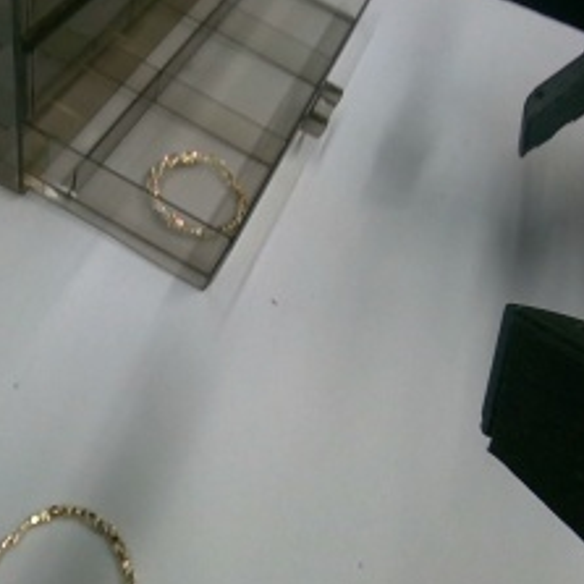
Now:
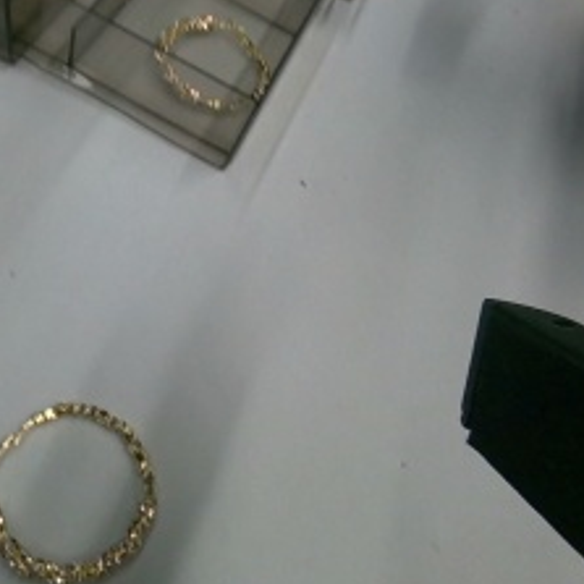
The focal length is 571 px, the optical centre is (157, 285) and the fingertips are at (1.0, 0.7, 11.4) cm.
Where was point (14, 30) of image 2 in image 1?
[24, 162]
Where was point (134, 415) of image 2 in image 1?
[119, 517]
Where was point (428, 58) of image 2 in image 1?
[386, 185]
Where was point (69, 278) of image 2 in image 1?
[65, 390]
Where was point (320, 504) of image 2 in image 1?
out of view
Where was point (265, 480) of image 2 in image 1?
[235, 579]
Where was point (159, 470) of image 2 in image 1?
[139, 569]
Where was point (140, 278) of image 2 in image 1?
[128, 390]
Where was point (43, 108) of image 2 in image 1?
[46, 234]
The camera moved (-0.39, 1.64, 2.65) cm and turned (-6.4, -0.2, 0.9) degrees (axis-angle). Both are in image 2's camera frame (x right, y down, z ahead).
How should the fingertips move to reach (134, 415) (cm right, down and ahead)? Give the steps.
Same point in image 1: (119, 517)
Lens distortion: small, but there's too little parallax to triangulate reliably
Depth by eye ≈ 15.8 cm
Right of the camera = (x - centre x) * depth / focal length = (134 - 157) * 15.8 / 571 = -0.6 cm
Down from the camera = (y - centre y) * depth / focal length = (415 - 285) * 15.8 / 571 = 3.6 cm
From the fingertips = (right, down, depth) - fingertips = (-0.6, 3.6, 15.8) - (1.0, 0.7, 11.4) = (-1.6, 2.9, 4.4) cm
Is that point where the fingertips would close? no
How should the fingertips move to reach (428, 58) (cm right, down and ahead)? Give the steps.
Same point in image 1: (386, 185)
Lens distortion: small
With the camera's turn undone = (386, 185) rotated by (6.4, 0.2, -0.9) degrees = (392, 114)
Disparity in y = 114 - 58 = 56 px
Pixels from centre = 114 - 285 = -171 px
Depth = (focal length * move down - pixels from centre * move ahead) / disparity = (571 * 1.64 - (-171) * 2.65) / 56 = (936.44 - (-453.15)) / 56 = 1389.59 / 56 = 24.8 cm
Right of the camera ≈ 11.9 cm
Down from the camera ≈ -10.0 cm
From the fingertips = (right, down, depth) - fingertips = (11.9, -10.0, 24.8) - (1.0, 0.7, 11.4) = (10.9, -10.7, 13.4) cm
Is that point where the fingertips would close? no
